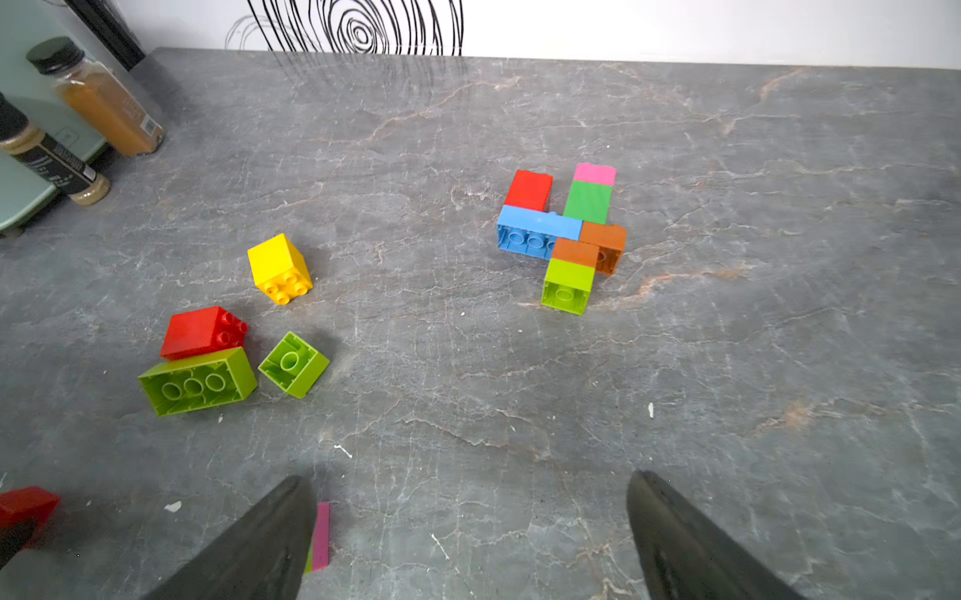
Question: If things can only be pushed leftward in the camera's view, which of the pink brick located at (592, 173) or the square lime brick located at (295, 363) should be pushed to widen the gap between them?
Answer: The square lime brick.

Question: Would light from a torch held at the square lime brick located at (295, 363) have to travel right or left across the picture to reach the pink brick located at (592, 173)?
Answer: Right.

